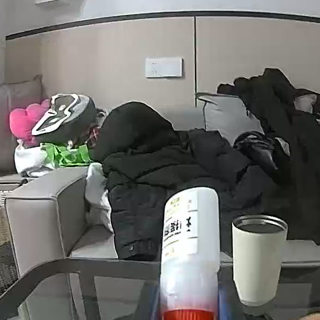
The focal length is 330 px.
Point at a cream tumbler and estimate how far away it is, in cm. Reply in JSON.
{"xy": [258, 258], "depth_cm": 47.1}
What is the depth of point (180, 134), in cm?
124.4
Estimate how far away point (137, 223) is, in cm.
91.4
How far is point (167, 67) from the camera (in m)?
1.44
